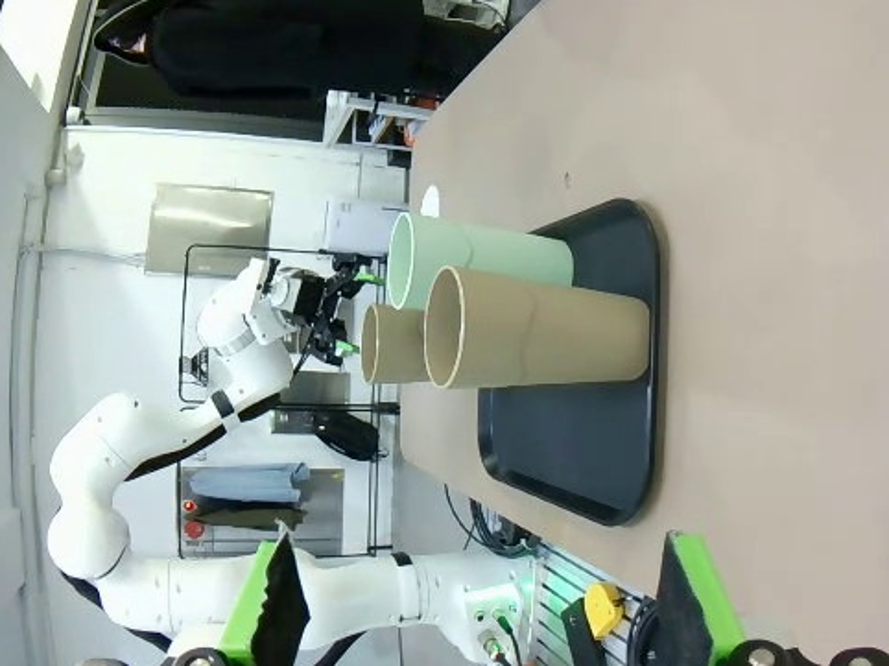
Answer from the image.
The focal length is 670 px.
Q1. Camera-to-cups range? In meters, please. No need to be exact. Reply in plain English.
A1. Maybe 0.44 meters.

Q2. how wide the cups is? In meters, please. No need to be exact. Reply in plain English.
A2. 0.07 meters wide.

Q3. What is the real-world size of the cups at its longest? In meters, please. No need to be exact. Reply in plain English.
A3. 0.17 meters, roughly.

